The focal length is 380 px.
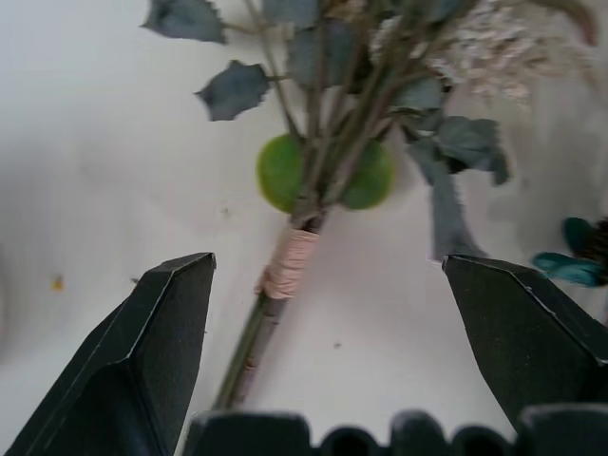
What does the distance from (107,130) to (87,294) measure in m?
0.064

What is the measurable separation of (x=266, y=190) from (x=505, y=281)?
94 millimetres

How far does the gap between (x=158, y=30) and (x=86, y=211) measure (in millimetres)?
75

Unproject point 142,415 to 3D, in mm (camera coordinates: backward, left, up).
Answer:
(-61, 25, -31)

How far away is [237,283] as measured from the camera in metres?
0.151

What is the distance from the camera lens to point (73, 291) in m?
0.142

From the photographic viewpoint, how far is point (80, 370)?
0.057m

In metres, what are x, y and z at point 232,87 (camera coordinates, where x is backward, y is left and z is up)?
(-0.142, 0.025, 0.053)

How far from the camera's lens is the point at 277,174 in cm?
14.4

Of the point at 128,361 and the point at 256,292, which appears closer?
the point at 128,361

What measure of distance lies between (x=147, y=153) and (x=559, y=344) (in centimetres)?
14.1

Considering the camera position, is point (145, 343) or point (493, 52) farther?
point (493, 52)

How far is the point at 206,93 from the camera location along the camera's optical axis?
5.62 inches

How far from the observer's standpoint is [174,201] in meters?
0.148

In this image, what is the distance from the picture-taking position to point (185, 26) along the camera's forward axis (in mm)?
142

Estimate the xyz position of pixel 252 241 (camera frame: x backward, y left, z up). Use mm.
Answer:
(-152, 19, -5)

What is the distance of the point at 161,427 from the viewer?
0.065 meters

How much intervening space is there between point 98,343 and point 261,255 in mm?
94

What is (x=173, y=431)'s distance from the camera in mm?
71

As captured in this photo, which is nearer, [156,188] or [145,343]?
[145,343]
